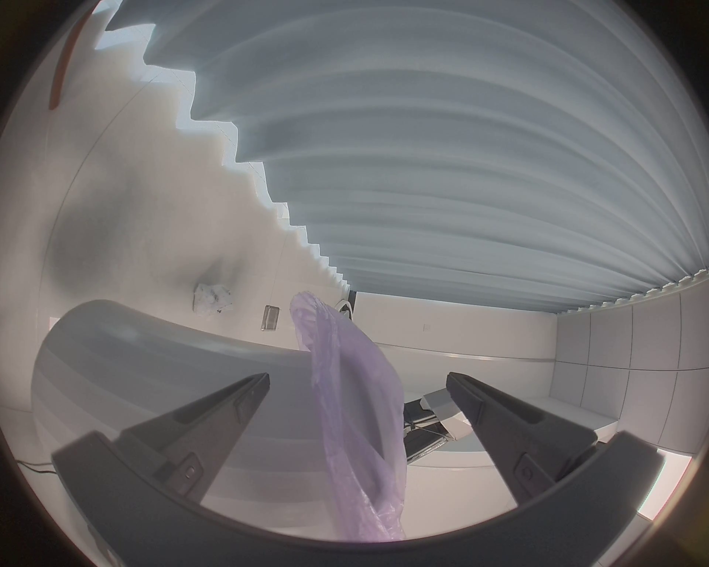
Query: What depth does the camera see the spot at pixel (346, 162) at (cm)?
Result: 55.2cm
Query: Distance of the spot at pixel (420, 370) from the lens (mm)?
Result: 2033mm
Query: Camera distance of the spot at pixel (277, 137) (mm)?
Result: 449mm
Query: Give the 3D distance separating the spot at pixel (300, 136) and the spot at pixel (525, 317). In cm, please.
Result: 288.6cm
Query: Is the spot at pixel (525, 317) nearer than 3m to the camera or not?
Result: yes
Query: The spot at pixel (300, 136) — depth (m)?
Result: 0.442m
